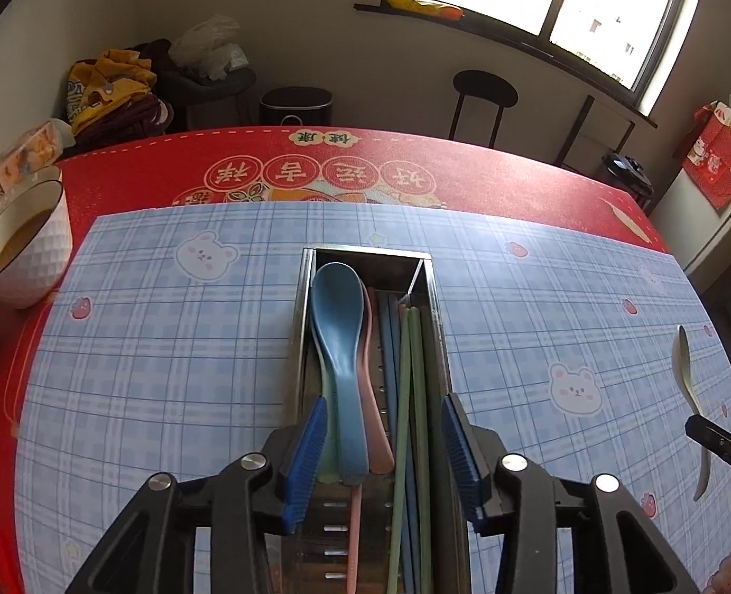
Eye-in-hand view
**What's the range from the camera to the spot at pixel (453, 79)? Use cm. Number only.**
96.9

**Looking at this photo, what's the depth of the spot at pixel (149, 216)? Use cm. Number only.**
29.4

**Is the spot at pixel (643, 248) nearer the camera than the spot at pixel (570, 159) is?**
yes

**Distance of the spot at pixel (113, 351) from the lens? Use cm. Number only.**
20.0

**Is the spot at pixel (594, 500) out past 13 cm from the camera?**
no

